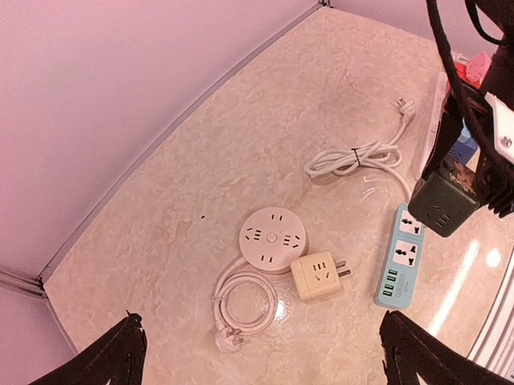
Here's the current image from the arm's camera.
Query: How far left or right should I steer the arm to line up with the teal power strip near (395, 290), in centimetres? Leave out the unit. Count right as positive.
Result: 18.8
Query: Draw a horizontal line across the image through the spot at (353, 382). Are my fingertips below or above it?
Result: above
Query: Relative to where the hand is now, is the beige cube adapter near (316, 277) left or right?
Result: right
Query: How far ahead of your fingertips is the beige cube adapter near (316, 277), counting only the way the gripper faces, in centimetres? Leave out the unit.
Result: 20.5
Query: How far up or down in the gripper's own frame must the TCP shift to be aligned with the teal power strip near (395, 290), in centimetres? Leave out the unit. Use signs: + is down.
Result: 18.4
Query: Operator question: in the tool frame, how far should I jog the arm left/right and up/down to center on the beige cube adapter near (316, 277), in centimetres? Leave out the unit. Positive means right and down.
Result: (7.6, 16.5)
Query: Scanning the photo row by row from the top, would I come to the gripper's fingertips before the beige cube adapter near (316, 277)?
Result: no
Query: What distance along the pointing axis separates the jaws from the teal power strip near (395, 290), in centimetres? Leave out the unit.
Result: 18.6
